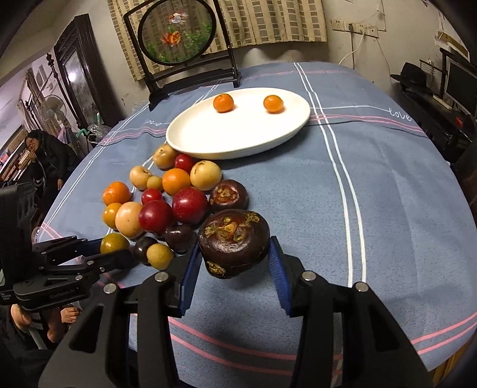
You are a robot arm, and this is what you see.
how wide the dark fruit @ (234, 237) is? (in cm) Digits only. 4.5
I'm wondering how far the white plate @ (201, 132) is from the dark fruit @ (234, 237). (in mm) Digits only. 267
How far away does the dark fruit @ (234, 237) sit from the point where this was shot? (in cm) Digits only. 11.0
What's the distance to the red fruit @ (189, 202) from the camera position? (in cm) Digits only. 17.8
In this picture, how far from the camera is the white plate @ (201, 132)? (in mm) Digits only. 326
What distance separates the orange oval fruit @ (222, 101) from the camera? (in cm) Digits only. 34.6
